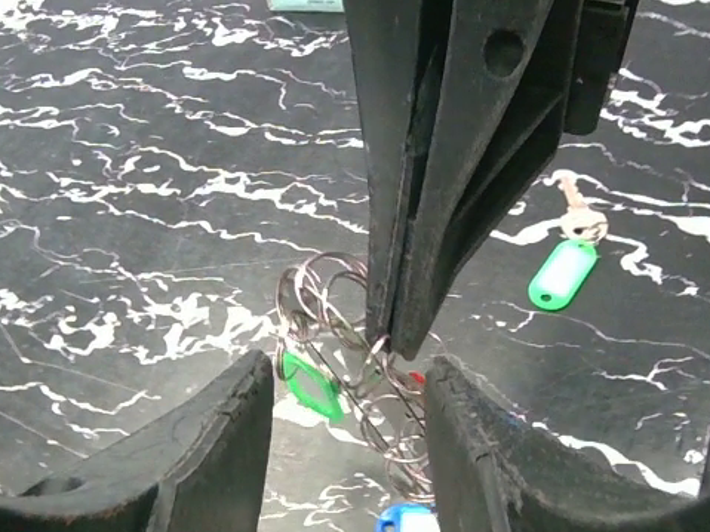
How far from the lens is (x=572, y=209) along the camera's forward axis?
36.8cm

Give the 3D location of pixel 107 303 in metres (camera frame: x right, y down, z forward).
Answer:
(-0.150, 0.023, 0.389)

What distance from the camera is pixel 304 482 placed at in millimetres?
295

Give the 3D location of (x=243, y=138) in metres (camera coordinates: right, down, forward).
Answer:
(-0.080, -0.092, 0.466)

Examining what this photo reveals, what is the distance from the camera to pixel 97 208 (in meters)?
0.45

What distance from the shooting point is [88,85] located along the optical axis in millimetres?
552

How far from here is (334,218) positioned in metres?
0.40

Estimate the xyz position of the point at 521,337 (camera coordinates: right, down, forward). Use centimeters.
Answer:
(8.4, 3.6, 32.4)

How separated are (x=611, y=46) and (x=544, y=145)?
3.5 centimetres

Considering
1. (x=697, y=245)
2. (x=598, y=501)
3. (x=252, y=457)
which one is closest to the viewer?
(x=598, y=501)

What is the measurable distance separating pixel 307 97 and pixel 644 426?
0.33m

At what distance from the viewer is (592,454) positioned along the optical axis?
281 millimetres

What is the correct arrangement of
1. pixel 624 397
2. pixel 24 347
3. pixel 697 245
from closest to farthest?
pixel 624 397, pixel 697 245, pixel 24 347

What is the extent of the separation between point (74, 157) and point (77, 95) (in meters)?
0.09

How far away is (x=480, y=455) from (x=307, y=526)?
22.1cm

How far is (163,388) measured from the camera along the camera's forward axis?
0.34 metres

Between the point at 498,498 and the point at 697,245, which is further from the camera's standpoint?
the point at 697,245

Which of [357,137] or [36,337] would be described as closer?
[36,337]

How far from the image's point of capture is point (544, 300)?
33.4 centimetres

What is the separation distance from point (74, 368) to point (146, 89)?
0.26m

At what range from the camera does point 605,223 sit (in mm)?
357

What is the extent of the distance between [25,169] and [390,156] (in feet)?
1.42

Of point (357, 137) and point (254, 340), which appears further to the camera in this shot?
point (357, 137)
